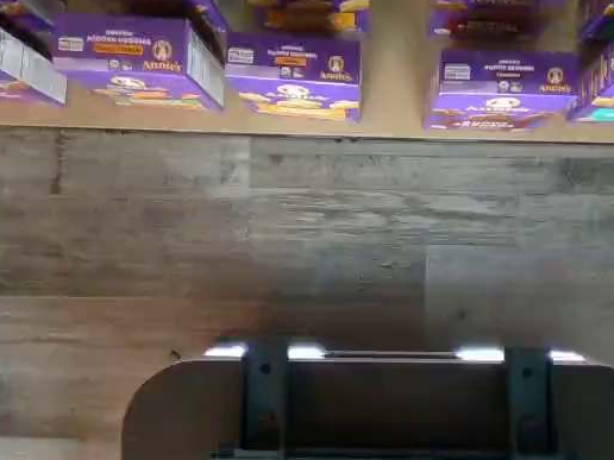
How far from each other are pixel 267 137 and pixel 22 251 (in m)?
0.38

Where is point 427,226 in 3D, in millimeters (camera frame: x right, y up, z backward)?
(169, 5, -996)

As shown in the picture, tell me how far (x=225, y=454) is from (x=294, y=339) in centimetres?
39.5

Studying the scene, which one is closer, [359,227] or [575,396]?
[575,396]

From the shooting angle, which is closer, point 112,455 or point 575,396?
point 575,396

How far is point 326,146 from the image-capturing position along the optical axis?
1.01 meters

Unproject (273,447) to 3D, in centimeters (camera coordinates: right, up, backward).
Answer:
(-3.0, -19.3, -63.2)

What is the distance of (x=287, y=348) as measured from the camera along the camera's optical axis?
64.9 cm

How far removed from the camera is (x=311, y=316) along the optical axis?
100.8 centimetres

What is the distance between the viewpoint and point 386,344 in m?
1.00

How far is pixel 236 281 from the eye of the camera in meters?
1.02

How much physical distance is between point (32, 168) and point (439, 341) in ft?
2.04

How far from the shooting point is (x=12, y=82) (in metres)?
0.84

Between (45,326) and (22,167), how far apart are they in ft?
0.75

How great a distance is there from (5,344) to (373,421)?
62.1cm

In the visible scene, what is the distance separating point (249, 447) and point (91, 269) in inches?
19.53

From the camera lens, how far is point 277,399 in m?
0.64

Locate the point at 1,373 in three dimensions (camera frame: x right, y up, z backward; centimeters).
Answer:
(-43.3, -20.5, -104.4)

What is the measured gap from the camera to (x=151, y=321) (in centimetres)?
102.8

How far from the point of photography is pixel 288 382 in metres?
0.65

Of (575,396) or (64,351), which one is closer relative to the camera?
(575,396)
